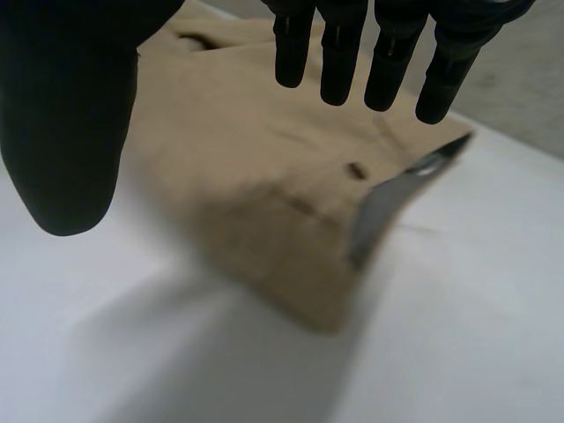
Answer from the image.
The depth of pixel [480, 248] is 27.2 centimetres.
The vector from pixel [480, 248] to pixel [217, 298] has a length of 21.4 centimetres.
The range from the camera to pixel [217, 298] is 17.5 centimetres.
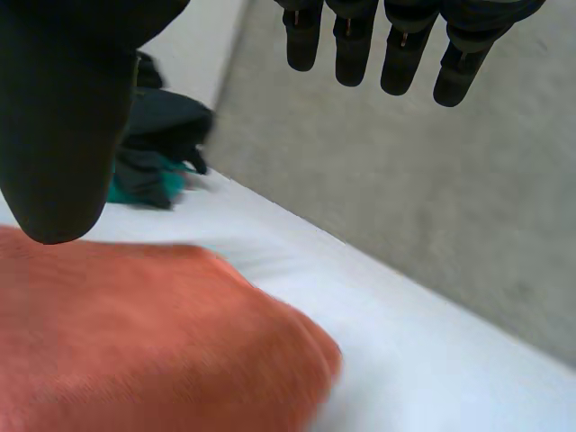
The depth of pixel [323, 225] is 75.9 centimetres.
The vector from the teal cloth near [174, 182] to pixel [185, 46] has a length of 41.1 centimetres.
The range from the camera to the teal cloth near [174, 182] is 57.0 centimetres.
